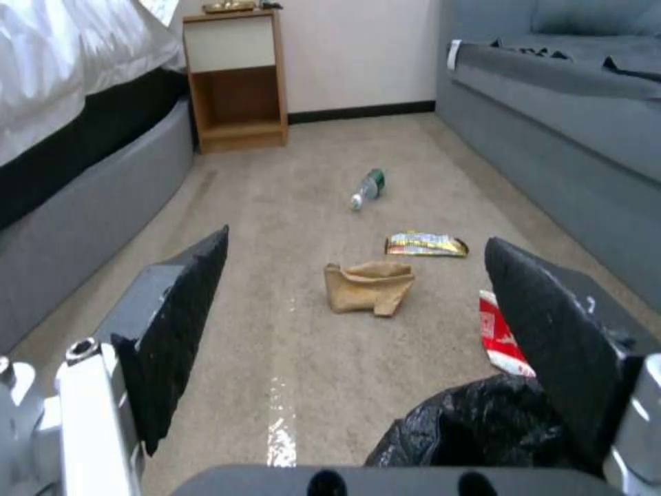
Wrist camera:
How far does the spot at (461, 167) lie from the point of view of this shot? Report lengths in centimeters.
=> approximately 128.1 cm
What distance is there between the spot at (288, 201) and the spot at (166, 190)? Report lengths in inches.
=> approximately 17.4 in
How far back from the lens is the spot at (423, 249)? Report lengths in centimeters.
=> approximately 87.1 cm
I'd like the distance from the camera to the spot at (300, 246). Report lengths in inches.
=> approximately 36.6 in
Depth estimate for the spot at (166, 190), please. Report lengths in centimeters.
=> approximately 118.6 cm
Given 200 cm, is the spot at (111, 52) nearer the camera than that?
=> yes
